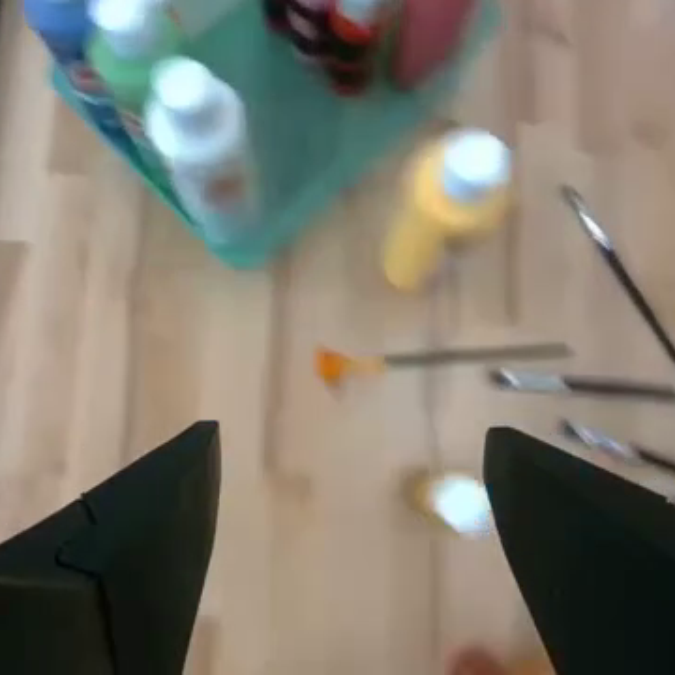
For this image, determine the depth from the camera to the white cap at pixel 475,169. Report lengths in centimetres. about 27.6 centimeters
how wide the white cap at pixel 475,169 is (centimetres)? about 3.0 centimeters
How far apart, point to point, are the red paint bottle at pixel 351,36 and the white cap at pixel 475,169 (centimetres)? about 17.3 centimeters
